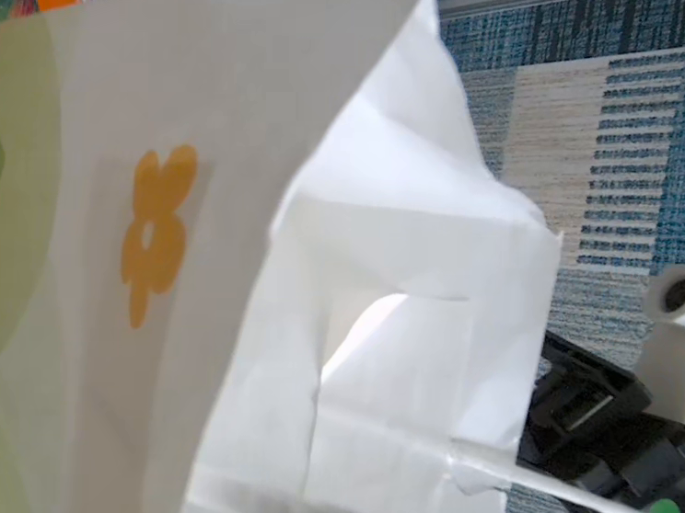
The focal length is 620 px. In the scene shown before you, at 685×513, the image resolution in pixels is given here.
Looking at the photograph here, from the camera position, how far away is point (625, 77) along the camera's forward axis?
0.808 meters

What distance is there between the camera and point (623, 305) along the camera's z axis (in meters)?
0.773

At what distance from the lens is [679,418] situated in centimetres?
39.1

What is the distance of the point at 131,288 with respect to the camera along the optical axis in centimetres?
9.7

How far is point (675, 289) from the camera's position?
432mm

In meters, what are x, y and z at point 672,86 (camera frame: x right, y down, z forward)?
(0.302, -0.154, 0.789)

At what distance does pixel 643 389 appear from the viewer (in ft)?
1.323

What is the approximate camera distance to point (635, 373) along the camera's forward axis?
1.375 feet

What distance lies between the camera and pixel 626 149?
0.795 meters

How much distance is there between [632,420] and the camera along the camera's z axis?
393 mm

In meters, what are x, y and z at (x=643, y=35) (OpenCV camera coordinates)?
(0.283, -0.209, 0.807)
